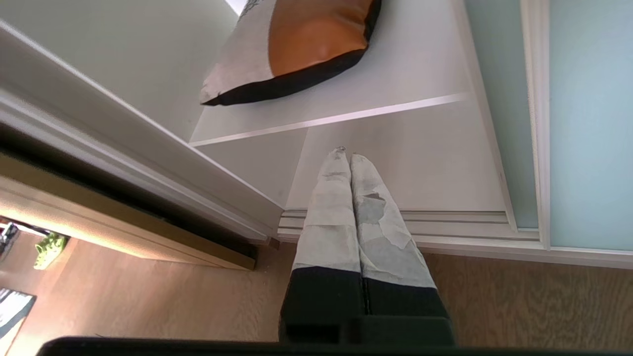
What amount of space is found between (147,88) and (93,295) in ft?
5.589

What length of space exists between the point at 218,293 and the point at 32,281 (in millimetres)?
2272

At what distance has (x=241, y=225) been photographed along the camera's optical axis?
108.9 cm

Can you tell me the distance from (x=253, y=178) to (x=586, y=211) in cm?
85.9

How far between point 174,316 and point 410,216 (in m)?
1.139

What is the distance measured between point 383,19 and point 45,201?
907 millimetres

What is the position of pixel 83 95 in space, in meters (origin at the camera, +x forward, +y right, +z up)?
(0.674, -0.509, 0.180)

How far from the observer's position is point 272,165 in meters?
1.139

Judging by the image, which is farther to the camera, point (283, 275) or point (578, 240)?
point (283, 275)

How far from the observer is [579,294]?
2.449 ft

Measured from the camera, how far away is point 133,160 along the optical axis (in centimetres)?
75.9

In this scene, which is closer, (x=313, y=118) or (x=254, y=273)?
(x=313, y=118)

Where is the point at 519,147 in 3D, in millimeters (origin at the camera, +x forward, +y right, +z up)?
(448, 280, 45)

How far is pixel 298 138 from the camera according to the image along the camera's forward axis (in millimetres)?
1253

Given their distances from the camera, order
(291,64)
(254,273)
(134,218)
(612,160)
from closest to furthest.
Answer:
(612,160) → (291,64) → (134,218) → (254,273)

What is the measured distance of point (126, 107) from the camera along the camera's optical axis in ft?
2.407

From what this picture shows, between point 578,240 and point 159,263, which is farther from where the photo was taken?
point 159,263

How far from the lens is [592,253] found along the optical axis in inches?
27.53

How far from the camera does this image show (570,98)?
12.17 inches

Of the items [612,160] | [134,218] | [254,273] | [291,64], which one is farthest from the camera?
[254,273]

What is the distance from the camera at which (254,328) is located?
112.9 cm

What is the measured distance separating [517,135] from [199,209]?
85.7 centimetres

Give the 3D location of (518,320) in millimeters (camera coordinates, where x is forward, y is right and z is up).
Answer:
(777, 486, -347)
